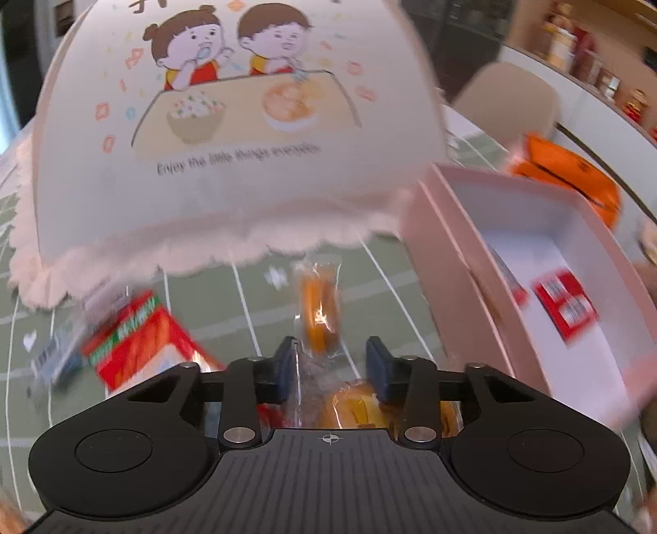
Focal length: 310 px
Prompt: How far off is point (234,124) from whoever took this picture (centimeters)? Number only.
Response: 18.7

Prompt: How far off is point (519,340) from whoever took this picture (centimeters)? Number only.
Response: 12.0

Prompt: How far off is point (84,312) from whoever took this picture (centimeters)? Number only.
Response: 15.9

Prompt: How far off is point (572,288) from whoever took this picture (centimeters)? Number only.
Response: 22.3

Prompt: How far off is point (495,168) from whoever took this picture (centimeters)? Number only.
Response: 34.6

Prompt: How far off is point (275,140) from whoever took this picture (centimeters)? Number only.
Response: 20.0

